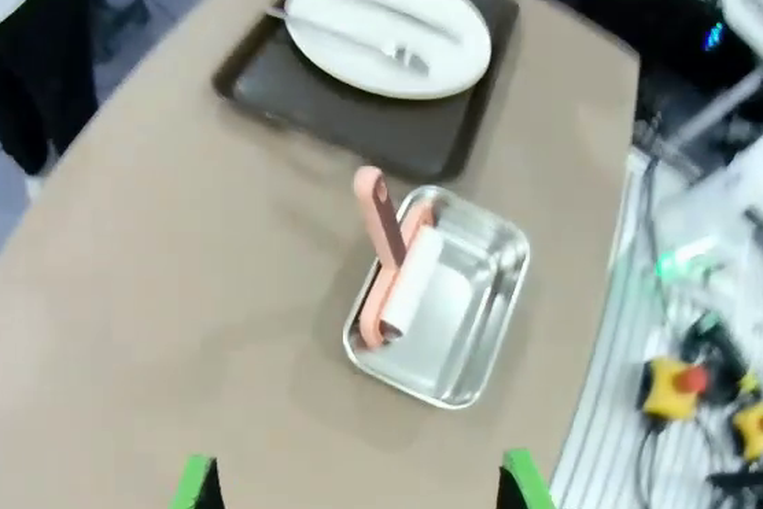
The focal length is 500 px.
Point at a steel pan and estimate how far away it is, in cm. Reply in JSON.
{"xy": [490, 281], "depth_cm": 48.5}
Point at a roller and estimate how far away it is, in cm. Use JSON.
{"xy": [395, 265], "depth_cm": 40.3}
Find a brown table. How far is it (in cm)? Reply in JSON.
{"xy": [150, 335], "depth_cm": 42.6}
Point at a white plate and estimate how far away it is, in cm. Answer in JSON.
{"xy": [453, 48], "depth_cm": 55.0}
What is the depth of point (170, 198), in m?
0.46
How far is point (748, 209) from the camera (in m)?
0.55
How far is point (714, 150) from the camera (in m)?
1.73
